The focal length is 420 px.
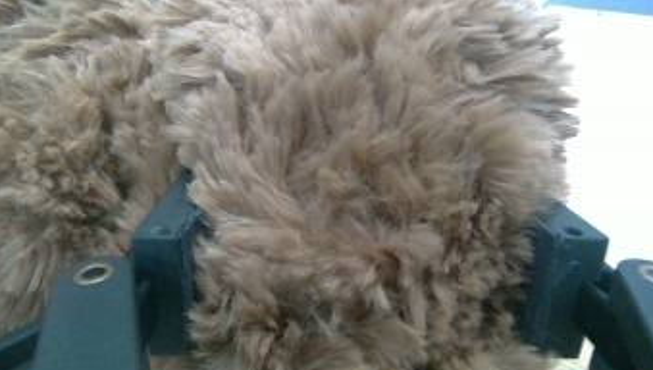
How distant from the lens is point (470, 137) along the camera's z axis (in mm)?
76

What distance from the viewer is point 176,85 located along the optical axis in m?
0.082

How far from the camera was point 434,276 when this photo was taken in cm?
7.4

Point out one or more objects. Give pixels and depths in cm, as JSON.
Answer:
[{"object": "plush limb", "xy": [366, 226], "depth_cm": 7.4}]

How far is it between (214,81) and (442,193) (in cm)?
4.7

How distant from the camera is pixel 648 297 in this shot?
0.064m

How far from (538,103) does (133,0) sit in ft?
0.287

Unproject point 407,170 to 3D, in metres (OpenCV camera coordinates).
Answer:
(0.014, -0.003, 0.075)

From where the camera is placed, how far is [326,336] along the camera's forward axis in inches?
2.87

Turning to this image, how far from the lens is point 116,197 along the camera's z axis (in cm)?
8.9

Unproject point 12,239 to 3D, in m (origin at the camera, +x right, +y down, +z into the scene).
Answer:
(-0.067, 0.012, 0.087)

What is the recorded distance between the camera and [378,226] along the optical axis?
0.074 m

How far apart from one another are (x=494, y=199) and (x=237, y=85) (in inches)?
2.01

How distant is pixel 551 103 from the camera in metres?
0.078

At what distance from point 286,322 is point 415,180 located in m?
0.033
